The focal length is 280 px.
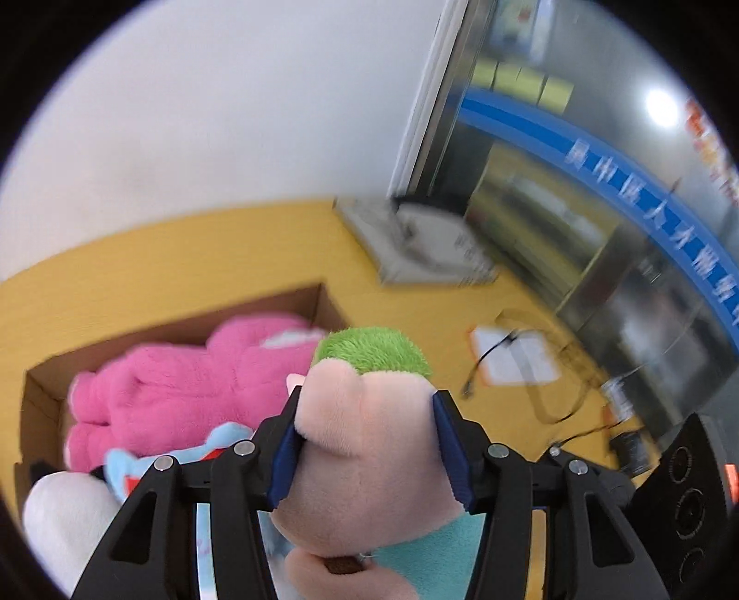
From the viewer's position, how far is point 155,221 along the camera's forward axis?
507 millimetres

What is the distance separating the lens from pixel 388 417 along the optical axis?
0.101m

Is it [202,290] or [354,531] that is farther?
[202,290]

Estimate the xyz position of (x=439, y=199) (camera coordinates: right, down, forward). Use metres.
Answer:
(0.204, -0.347, 0.758)

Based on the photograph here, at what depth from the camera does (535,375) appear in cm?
44.2

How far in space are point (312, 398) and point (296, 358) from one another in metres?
0.137

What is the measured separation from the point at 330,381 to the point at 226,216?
631 mm

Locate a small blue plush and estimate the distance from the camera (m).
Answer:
(217, 443), 0.151 m

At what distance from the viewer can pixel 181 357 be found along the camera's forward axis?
0.203 metres

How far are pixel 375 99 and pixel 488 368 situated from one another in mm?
680

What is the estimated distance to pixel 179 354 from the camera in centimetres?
20.4

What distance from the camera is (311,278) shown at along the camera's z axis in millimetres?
483

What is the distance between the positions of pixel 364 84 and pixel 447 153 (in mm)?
360

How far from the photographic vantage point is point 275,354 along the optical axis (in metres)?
0.225

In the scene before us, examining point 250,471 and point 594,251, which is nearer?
point 250,471

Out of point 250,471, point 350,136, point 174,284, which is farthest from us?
point 350,136

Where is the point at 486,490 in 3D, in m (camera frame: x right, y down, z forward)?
(0.032, 0.047, 0.062)

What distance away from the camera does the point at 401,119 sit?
2.117ft
